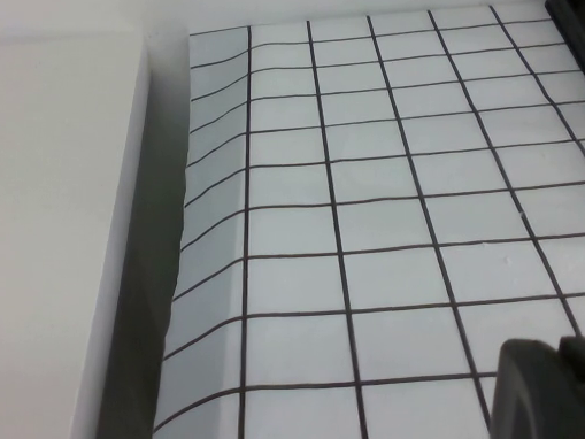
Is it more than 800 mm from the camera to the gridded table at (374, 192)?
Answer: No
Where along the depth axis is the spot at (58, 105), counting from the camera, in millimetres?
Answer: The camera is 494 mm from the spot at (58, 105).
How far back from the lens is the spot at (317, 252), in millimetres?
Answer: Around 361 mm.
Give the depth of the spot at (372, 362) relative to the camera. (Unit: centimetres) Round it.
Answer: 31 cm, roughly.
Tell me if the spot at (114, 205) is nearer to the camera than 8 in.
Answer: No
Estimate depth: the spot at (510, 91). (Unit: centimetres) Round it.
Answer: Maybe 47 cm.
